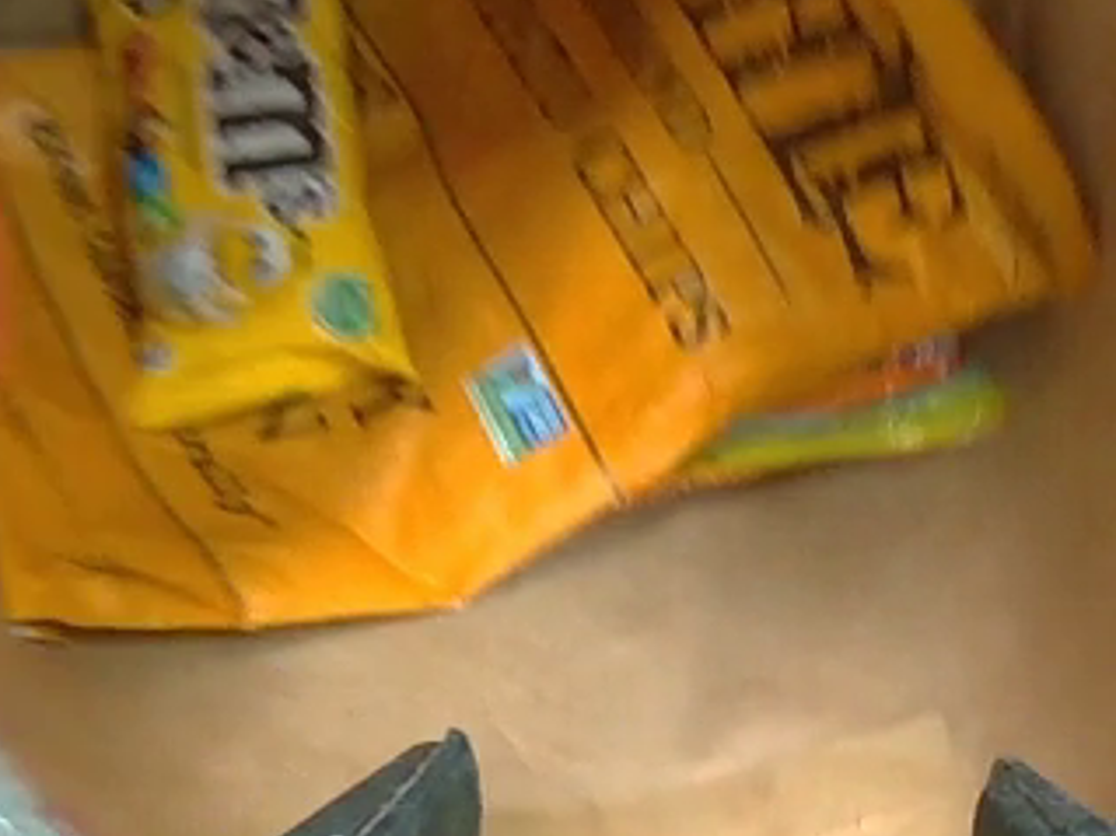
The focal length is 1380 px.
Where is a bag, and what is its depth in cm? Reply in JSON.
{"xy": [739, 711], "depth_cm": 30.3}
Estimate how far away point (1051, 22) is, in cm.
32.5
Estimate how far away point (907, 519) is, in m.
0.329
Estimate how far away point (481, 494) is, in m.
0.305
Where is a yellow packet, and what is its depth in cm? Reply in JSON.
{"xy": [257, 267], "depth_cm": 30.0}
